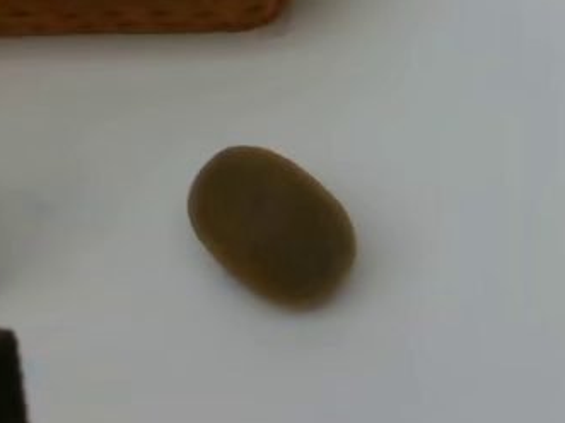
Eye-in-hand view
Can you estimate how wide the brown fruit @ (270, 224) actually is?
Approximately 5.4 cm
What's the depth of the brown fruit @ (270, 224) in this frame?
Approximately 42.5 cm
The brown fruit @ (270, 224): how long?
Approximately 8.1 cm
